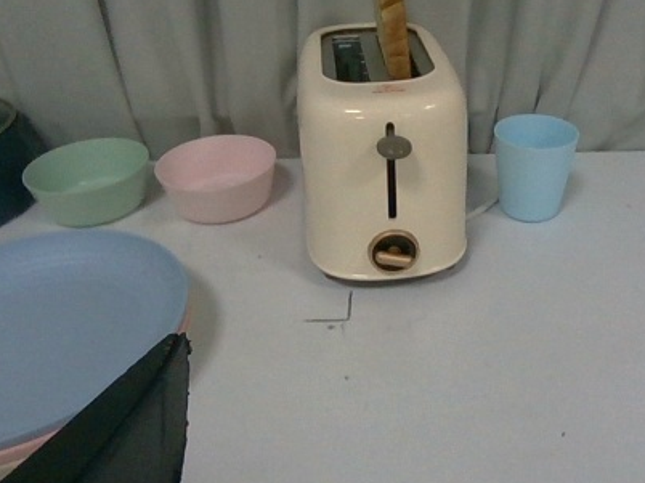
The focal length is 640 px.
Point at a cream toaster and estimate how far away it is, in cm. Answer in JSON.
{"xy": [382, 138], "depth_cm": 44.1}
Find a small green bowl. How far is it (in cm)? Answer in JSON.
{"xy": [84, 169], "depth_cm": 67.4}
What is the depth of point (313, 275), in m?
0.538
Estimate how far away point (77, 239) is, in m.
0.541
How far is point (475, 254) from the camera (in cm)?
55.9
